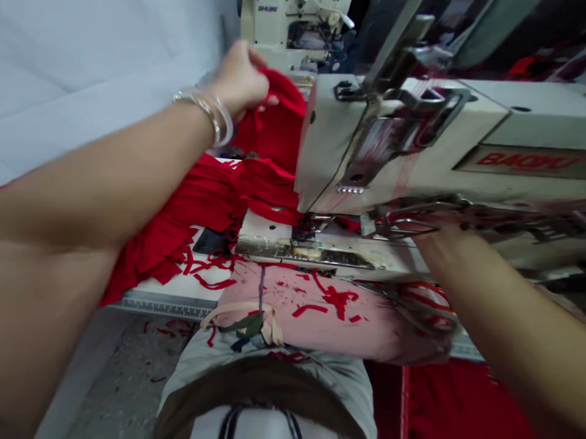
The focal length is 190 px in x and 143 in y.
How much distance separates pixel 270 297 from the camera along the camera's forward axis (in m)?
0.294

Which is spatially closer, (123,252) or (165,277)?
(123,252)

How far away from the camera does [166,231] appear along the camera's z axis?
29.3cm

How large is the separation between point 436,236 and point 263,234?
0.660ft

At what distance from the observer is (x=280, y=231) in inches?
11.25

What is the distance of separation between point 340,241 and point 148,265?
30.2 centimetres

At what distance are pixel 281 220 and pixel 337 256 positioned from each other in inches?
4.11

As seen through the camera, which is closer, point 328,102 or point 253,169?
point 328,102

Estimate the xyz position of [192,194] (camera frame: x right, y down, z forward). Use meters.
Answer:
(-0.199, -0.066, 0.351)

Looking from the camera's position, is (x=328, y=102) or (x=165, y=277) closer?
(x=328, y=102)

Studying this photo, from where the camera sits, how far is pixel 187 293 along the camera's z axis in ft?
0.929

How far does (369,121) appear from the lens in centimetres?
11.0

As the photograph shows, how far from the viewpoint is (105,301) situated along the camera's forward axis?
0.246m

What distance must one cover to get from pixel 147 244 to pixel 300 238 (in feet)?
0.801

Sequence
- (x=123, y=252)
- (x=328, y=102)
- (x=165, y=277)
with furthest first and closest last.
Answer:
1. (x=165, y=277)
2. (x=123, y=252)
3. (x=328, y=102)

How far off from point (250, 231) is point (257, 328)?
0.188m

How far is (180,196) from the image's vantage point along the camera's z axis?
34.8cm

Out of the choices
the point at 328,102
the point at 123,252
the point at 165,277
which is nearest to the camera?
the point at 328,102

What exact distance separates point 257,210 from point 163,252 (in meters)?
0.180

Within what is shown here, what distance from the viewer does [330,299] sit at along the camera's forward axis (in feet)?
1.031

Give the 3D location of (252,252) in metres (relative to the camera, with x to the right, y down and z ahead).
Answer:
(-0.056, 0.060, 0.257)

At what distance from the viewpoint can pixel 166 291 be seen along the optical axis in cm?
27.9

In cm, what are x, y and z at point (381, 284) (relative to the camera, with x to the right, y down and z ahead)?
(14.6, 14.7, 35.5)
